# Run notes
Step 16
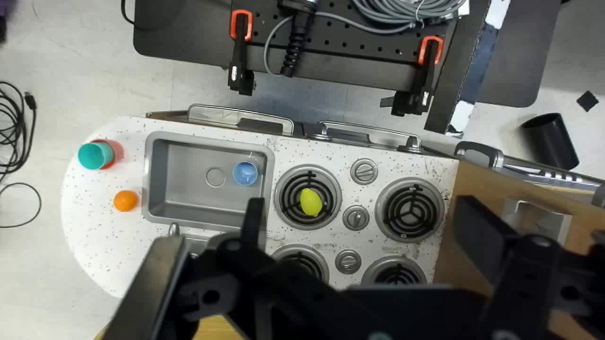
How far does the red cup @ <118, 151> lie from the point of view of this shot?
About 673 millimeters.
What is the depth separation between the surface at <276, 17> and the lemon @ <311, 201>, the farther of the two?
About 160 millimeters.
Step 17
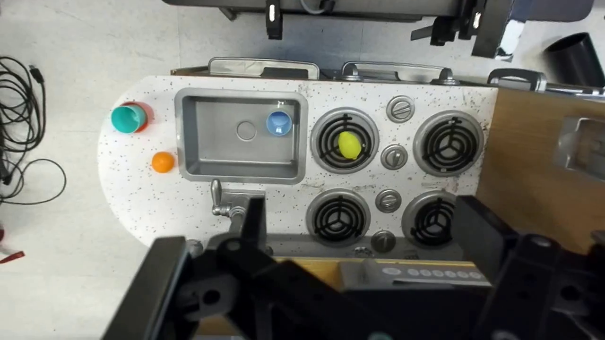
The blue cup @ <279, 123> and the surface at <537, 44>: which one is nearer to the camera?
The blue cup @ <279, 123>.
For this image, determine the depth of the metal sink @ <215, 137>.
About 726 millimeters.
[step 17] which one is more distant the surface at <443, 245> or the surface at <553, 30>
The surface at <553, 30>.
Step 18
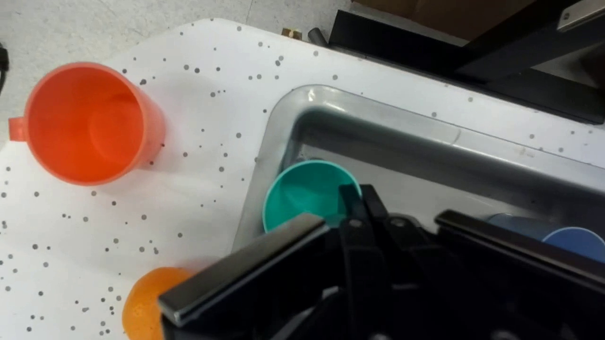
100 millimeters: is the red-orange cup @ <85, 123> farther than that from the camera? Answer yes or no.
Yes.
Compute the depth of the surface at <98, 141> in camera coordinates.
About 207 millimeters.
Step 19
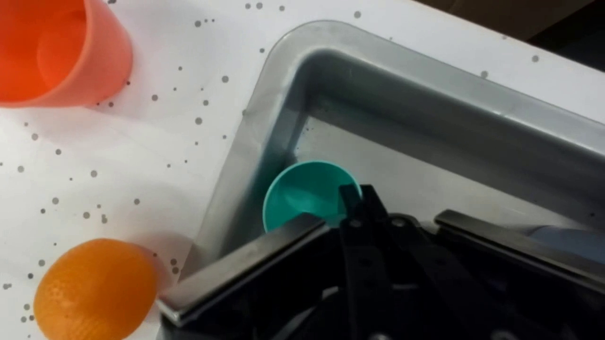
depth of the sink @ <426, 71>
About 153 millimeters.
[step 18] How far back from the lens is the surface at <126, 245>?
About 212 millimeters.
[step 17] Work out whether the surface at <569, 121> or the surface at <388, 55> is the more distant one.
The surface at <388, 55>.
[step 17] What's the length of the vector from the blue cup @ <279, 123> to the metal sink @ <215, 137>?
About 158 millimeters.
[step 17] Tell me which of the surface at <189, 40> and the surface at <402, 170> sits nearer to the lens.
The surface at <402, 170>.
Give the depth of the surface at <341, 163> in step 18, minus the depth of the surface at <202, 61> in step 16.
-250 millimeters.
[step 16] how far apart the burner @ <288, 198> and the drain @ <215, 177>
About 177 millimeters.
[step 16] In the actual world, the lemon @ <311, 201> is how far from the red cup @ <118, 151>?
About 385 millimeters.
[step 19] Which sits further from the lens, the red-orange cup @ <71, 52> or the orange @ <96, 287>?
The red-orange cup.
